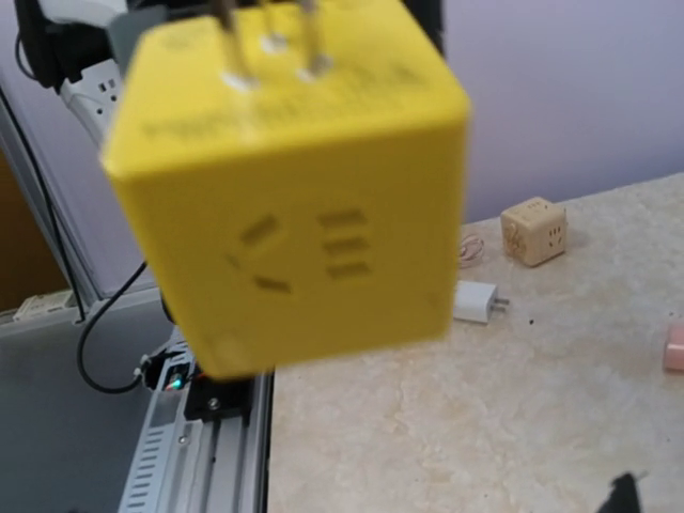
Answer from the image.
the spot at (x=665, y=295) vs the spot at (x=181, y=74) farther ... the spot at (x=665, y=295)
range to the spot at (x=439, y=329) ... 11.5 cm
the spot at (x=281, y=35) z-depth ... 10.4 cm
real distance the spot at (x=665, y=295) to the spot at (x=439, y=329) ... 50.7 cm
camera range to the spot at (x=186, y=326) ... 10.6 cm
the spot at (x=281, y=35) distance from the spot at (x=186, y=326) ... 6.1 cm
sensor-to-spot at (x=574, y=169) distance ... 75.4 cm
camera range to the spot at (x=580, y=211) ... 68.9 cm
